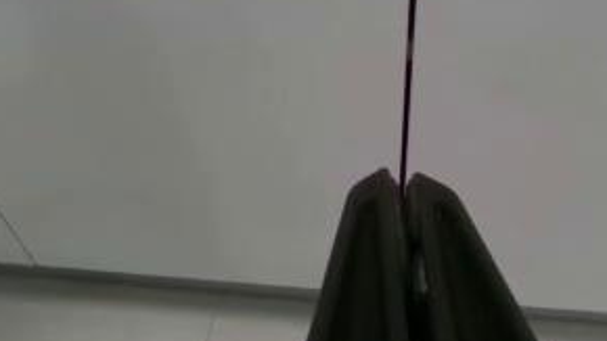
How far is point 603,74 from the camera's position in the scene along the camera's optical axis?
1.337ft

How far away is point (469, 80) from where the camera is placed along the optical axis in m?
0.430

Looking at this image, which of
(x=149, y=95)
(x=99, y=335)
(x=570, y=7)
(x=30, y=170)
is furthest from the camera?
(x=99, y=335)

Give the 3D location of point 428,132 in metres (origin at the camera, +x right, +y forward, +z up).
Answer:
(0.086, 0.471, 0.025)

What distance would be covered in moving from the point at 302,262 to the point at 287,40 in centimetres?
24.3

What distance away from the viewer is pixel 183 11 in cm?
43.5

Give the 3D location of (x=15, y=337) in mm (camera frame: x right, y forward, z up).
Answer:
(-318, 776, -188)

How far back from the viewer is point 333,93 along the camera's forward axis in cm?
45.9

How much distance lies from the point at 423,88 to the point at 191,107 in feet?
0.542

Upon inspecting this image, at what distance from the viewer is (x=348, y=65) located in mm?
440

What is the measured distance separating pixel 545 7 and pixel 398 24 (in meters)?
0.084

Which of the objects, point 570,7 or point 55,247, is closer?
point 570,7

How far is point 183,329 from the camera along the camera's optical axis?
761mm

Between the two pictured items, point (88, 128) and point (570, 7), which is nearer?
point (570, 7)

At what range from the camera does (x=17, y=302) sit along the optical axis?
31.71 inches

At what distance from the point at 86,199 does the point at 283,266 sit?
181 millimetres

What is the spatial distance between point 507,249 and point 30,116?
38.8 centimetres

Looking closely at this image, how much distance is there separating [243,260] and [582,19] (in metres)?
0.367

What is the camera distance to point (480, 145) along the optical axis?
0.470 meters

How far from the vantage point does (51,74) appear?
50.0cm

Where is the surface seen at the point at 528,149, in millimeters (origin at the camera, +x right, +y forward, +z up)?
(155, 465, 14)

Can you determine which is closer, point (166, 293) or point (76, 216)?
point (76, 216)

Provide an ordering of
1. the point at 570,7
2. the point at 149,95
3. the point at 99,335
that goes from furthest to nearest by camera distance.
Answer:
1. the point at 99,335
2. the point at 149,95
3. the point at 570,7
